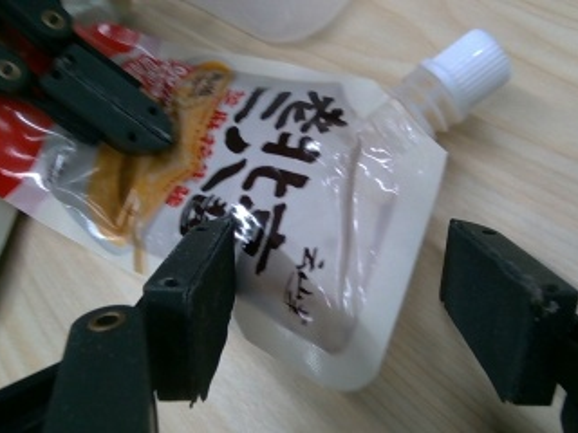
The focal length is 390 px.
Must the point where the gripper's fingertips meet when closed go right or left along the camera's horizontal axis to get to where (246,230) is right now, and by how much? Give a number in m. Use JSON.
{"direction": "left", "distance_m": 0.023}

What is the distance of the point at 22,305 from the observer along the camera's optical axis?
14.4 cm

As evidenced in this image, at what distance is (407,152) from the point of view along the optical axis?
103 mm

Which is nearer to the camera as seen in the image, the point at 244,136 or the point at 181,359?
the point at 181,359

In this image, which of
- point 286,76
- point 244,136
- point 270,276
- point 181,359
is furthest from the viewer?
point 286,76

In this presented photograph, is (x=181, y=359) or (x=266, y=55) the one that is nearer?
(x=181, y=359)

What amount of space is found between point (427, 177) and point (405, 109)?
0.021m

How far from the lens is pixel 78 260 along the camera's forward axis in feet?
0.470

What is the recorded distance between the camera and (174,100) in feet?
0.474

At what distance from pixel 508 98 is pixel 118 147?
0.417 feet

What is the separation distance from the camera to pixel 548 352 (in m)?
0.061

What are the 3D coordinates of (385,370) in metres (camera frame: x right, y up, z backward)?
(0.025, -0.040, -0.102)

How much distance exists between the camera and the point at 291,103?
121 mm

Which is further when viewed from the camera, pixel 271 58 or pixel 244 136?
pixel 271 58

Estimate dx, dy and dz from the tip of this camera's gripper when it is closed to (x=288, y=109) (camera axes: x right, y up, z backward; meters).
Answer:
(-0.013, 0.039, -0.007)

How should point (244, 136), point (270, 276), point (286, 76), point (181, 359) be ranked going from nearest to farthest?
point (181, 359) → point (270, 276) → point (244, 136) → point (286, 76)

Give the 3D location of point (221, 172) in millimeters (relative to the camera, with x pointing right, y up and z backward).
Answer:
(-20, 13, -118)

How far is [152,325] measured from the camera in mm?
64

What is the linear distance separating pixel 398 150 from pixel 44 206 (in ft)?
0.412

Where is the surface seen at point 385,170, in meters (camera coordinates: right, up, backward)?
(0.026, 0.012, -0.103)

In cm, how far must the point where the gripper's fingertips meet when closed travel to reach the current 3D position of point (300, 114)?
3.8

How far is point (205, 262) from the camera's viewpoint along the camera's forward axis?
0.238 feet

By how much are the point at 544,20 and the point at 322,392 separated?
0.441 feet

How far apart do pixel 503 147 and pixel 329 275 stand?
0.215 feet

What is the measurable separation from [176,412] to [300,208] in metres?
0.070

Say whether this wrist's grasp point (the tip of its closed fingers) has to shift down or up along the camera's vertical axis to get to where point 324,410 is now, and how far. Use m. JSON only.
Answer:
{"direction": "down", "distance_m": 0.045}

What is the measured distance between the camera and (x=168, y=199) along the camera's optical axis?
124mm
